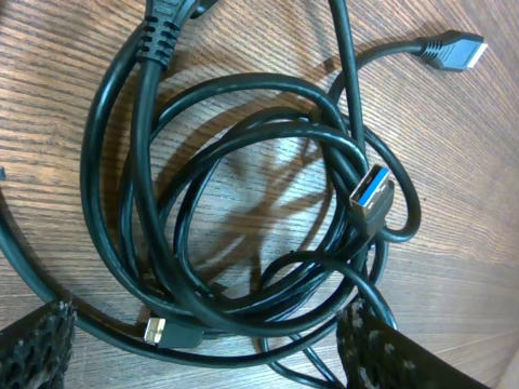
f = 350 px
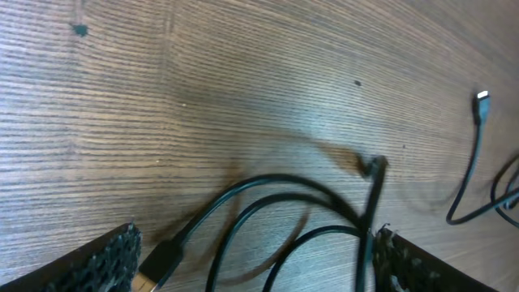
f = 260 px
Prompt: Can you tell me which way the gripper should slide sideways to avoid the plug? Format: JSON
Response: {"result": "left"}

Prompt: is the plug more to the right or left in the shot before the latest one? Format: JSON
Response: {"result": "right"}

